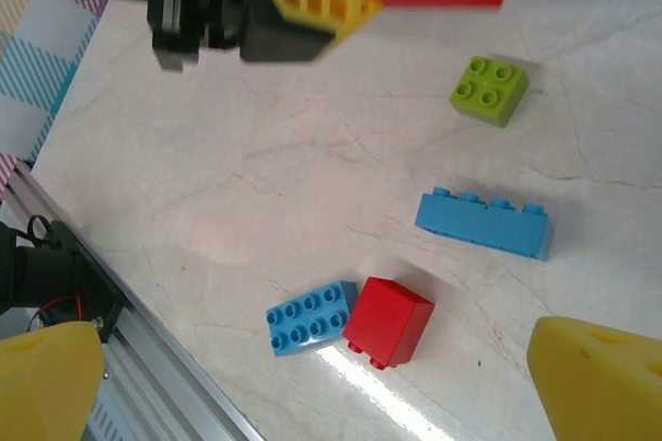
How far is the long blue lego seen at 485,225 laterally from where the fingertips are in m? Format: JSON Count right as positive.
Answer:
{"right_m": 0.089}
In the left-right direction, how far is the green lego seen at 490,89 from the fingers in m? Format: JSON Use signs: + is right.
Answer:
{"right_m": 0.104}
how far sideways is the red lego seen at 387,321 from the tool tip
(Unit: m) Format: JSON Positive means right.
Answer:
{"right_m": 0.042}
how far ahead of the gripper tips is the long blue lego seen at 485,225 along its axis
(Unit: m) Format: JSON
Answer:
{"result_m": 0.118}
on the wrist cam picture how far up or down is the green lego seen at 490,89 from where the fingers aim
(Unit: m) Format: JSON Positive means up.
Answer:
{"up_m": 0.011}
